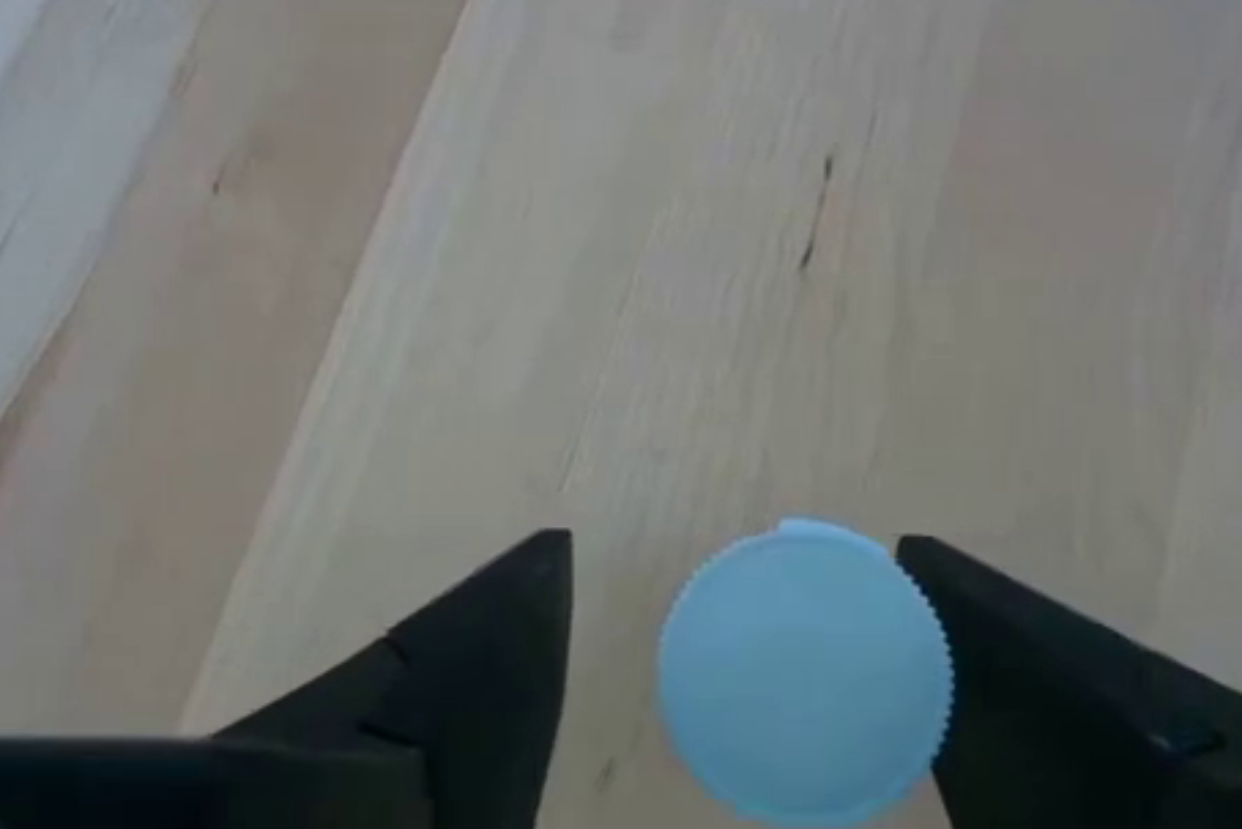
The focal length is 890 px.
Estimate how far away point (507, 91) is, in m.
0.160
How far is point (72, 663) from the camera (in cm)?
14.4
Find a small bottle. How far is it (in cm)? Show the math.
Location: (805, 674)
Edges: (712, 556), (896, 801)
Apparent size = √((896 − 712)² + (801 − 556)²) = 306 px
Actual size ≈ 2.6 cm
Distance from the camera = focal length × actual size ÷ apparent size = 890 × 2.6 ÷ 306 = 7.6 cm
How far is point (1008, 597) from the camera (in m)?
0.084
